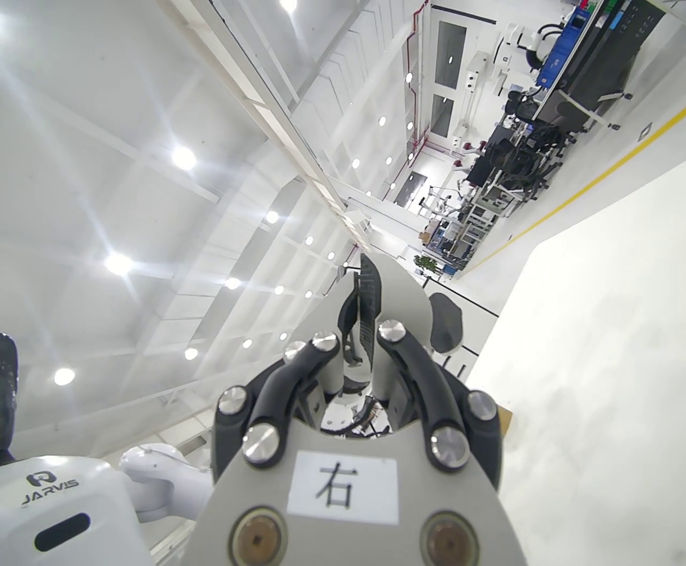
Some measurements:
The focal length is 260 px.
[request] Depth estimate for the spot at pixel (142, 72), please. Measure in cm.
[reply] around 222.0 cm
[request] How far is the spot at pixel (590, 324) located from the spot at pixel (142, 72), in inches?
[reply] around 141.0 in
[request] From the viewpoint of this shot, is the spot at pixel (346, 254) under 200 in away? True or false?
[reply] false
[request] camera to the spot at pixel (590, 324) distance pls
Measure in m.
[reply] around 0.303 m
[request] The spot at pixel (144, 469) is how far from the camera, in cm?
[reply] around 43.6 cm
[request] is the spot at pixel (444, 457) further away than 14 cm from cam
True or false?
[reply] false
